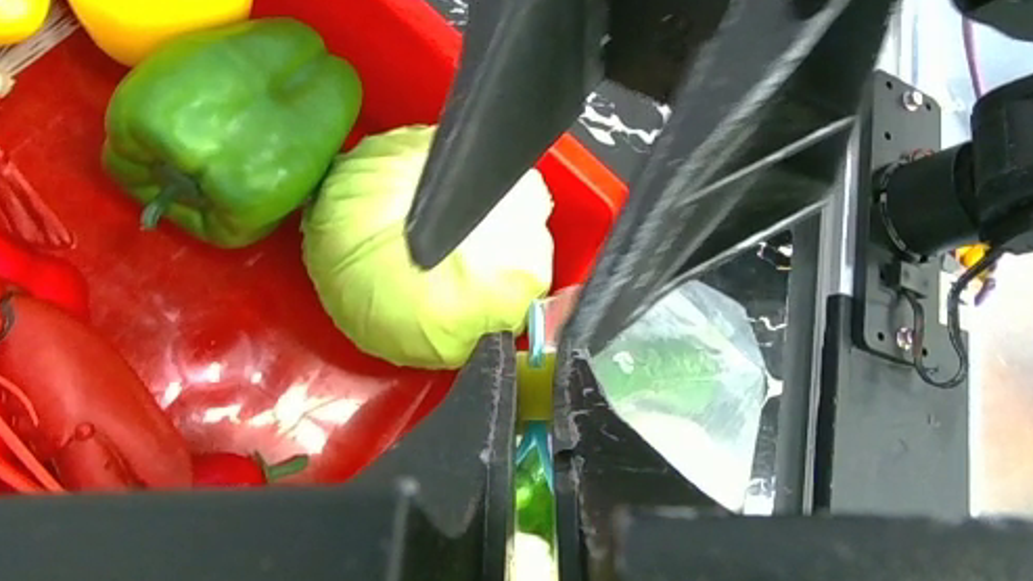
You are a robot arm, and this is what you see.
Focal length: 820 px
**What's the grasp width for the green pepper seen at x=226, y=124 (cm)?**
About 9.2cm

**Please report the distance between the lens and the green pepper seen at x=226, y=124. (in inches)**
About 11.0in

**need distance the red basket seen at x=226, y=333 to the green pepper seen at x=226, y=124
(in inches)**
About 3.7in

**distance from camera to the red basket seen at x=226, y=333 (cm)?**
About 33.2cm

